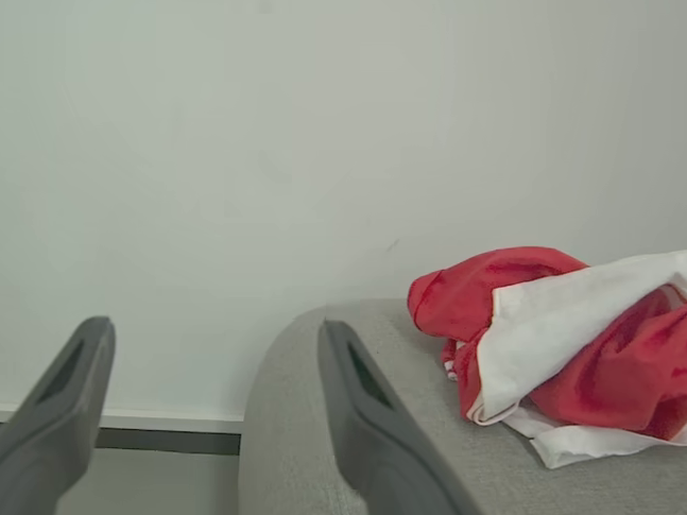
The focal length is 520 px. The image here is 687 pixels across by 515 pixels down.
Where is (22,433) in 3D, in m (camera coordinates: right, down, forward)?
(-0.048, 0.026, 0.067)

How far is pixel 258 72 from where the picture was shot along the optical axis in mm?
559

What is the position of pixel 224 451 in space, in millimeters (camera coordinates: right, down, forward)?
(-176, 292, 738)

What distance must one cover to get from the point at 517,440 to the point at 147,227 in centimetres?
45.2

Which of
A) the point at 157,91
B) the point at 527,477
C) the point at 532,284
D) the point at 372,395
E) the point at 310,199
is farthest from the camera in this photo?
the point at 310,199

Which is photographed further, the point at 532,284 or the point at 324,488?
the point at 532,284

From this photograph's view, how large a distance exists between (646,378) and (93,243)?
54.6 cm

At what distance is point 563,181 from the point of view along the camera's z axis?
2.220 ft

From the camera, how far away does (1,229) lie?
1.821 ft

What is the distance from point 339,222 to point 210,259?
163 millimetres

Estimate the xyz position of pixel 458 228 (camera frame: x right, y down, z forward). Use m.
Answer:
(0.133, -0.034, 0.675)

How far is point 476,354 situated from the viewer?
36.5 centimetres

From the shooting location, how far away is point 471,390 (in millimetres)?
356

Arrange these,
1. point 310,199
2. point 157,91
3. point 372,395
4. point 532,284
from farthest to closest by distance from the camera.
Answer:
1. point 310,199
2. point 157,91
3. point 532,284
4. point 372,395

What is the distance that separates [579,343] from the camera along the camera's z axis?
325 mm

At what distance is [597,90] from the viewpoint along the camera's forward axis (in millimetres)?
642

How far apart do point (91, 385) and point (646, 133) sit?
2.356ft

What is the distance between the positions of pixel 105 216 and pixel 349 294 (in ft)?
1.056

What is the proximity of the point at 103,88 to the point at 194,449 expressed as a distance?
515 mm

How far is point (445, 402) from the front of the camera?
37.2 centimetres

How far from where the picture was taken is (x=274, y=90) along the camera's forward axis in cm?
56.9

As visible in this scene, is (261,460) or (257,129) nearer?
(261,460)
